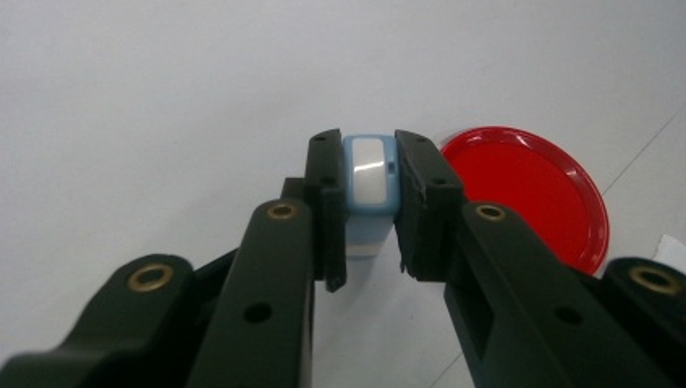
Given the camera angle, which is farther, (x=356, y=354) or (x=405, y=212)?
(x=356, y=354)

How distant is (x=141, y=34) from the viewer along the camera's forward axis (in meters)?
0.19

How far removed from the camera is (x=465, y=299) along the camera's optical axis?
3.18 inches

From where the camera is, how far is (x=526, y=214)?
14.1 centimetres

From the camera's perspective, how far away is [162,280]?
0.06 metres

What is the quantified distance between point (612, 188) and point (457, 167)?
8.3 centimetres

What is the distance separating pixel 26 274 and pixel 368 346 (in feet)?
0.42

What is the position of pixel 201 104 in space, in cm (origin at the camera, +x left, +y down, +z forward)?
(6.8, -4.3, 16.9)

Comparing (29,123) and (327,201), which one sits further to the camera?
(29,123)

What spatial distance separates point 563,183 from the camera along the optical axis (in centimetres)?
14.9

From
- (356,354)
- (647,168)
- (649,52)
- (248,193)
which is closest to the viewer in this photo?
(356,354)

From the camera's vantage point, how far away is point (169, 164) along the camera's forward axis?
15.3 centimetres

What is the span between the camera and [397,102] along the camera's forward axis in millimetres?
179

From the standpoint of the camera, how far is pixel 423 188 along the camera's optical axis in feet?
0.28

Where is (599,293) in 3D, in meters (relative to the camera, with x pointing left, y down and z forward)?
(-0.049, 0.019, 0.066)

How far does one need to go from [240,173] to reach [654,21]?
279mm

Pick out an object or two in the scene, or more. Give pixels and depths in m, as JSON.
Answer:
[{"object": "small blue-and-white block", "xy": [369, 181], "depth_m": 0.103}]

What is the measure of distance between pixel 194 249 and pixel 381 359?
0.267ft
